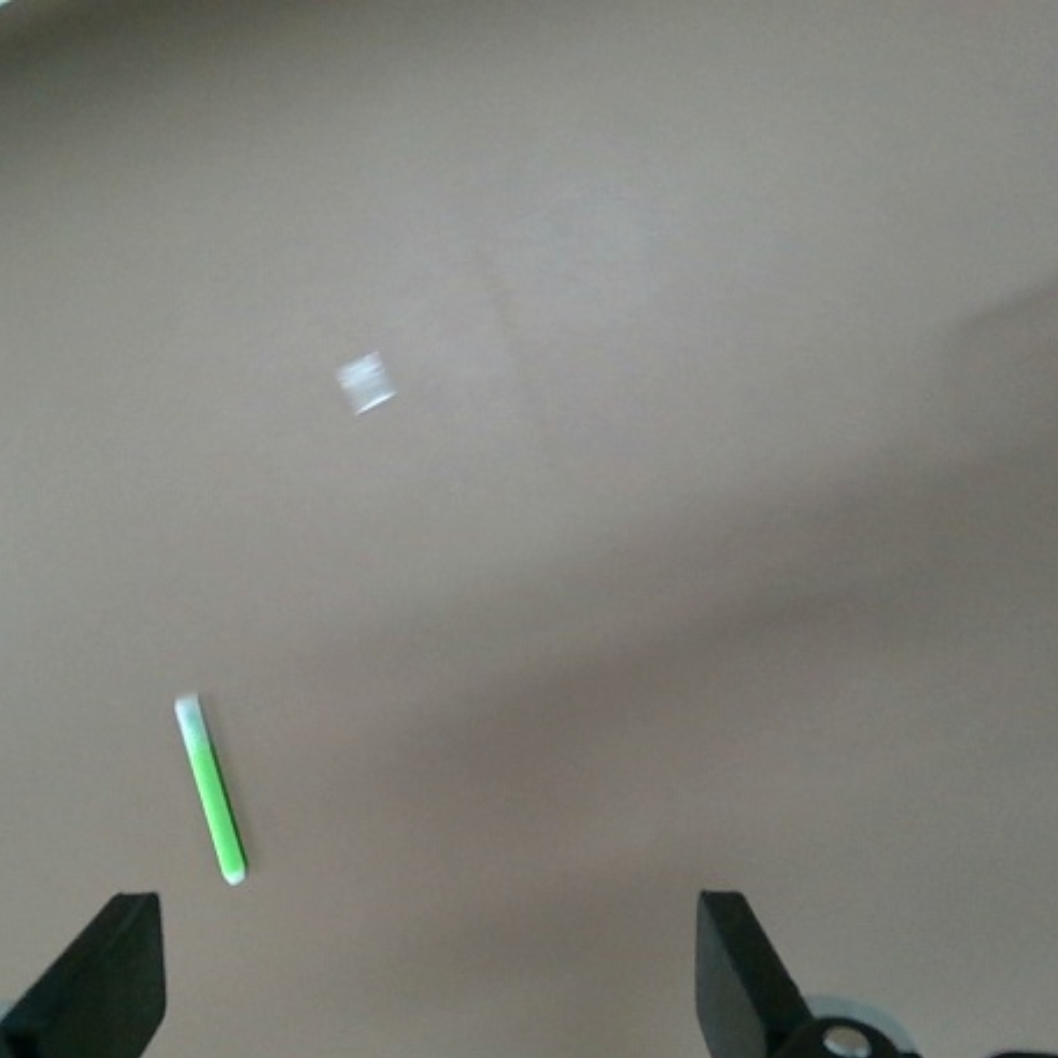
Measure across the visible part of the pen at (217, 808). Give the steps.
Actual size ≈ 13.9 cm
Endpoints: (185, 695), (239, 883)
Apparent size = sqrt((239 - 185)^2 + (883 - 695)^2) = 196 px
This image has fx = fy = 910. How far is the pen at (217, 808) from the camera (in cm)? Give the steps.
Distance = focal length * actual size / apparent size = 910 * 13.9 / 196 = 64.5 cm
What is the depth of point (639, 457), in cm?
56.1
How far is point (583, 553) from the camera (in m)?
0.575
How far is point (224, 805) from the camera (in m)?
0.620
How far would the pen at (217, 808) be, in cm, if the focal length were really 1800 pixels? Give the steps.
Distance = focal length * actual size / apparent size = 1800 * 13.9 / 196 = 127.7 cm
